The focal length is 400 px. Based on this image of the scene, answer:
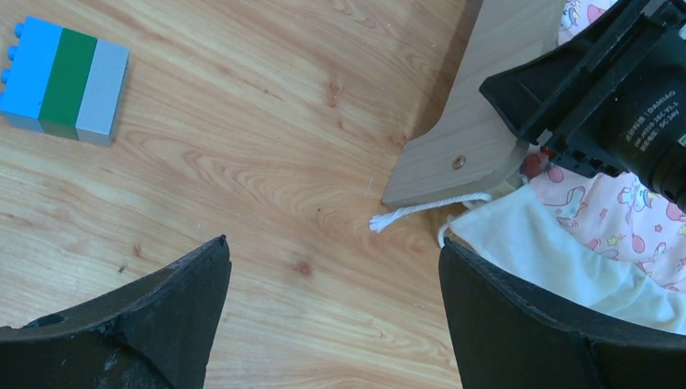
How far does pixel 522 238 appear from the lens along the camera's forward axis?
12.94 inches

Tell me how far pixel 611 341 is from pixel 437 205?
0.276 m

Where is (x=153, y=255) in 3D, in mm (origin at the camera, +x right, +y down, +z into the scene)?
(-138, 44, 284)

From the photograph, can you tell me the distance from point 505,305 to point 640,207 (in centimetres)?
32.1

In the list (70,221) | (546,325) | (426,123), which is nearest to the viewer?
(546,325)

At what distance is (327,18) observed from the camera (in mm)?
396

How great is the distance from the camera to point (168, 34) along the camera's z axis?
31.5 cm

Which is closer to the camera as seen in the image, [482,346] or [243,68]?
[482,346]

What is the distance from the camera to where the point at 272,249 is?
33.0 cm

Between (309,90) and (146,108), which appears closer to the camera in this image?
(146,108)

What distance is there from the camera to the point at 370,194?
0.387m

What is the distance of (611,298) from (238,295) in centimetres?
33.6

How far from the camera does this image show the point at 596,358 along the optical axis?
0.061 metres

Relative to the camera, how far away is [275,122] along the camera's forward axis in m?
0.350

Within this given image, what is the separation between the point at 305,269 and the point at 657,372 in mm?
303

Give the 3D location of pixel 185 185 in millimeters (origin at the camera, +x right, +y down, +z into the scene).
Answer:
(-121, -7, 303)

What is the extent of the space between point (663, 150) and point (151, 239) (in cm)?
31.5

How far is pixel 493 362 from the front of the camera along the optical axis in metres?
0.098

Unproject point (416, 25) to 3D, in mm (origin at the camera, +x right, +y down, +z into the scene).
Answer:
(85, -194, 458)

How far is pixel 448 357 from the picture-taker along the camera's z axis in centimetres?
40.3

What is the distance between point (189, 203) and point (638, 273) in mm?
394

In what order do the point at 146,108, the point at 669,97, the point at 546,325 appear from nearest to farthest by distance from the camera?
the point at 546,325 < the point at 669,97 < the point at 146,108

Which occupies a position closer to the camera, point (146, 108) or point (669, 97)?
point (669, 97)
